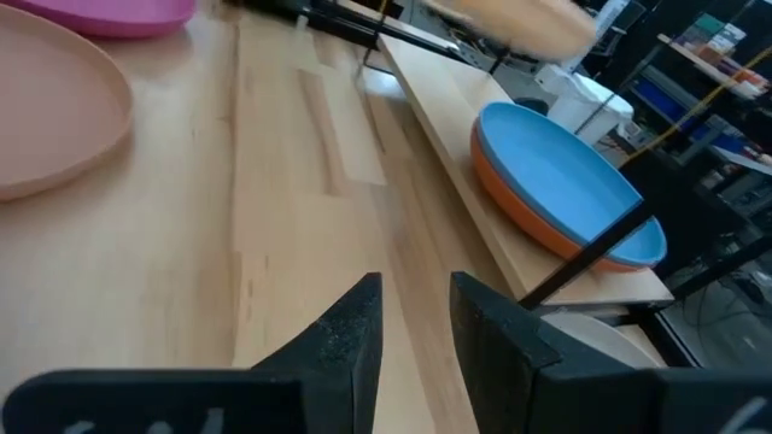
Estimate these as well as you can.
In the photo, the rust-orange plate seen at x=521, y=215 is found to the right of the gripper.
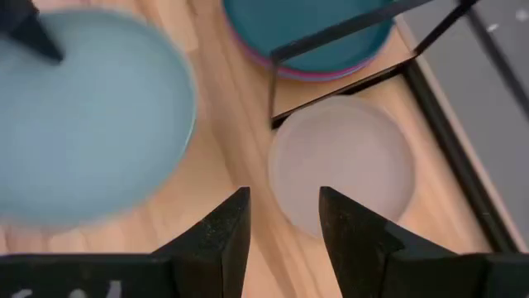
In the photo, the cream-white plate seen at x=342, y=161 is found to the right of the gripper.
